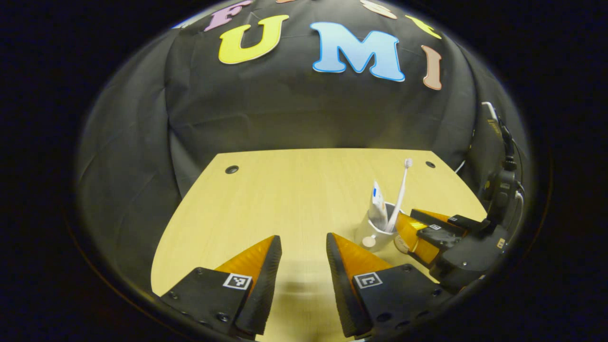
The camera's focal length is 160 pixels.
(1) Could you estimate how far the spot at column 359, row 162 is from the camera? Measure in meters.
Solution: 0.62
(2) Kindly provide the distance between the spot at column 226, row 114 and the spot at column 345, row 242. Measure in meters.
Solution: 0.75
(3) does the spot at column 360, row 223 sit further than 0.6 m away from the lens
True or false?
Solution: false
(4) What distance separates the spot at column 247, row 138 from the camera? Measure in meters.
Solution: 0.70
